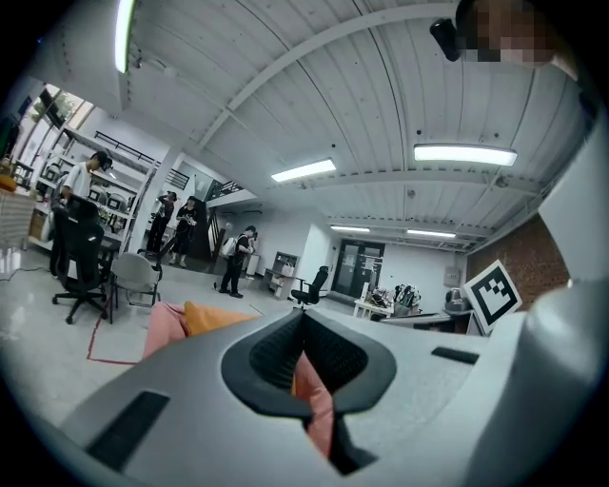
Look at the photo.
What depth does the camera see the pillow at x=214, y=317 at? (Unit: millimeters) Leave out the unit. 353
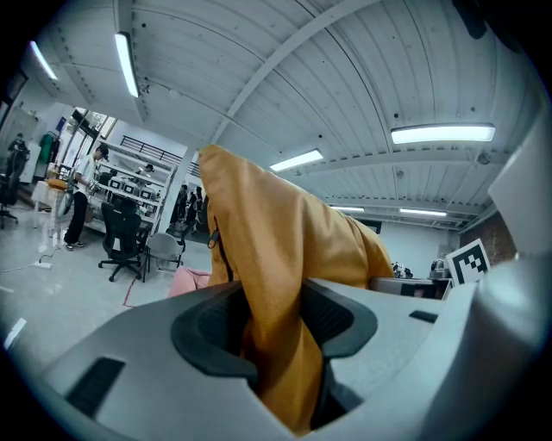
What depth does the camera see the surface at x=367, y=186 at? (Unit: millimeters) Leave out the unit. 2797
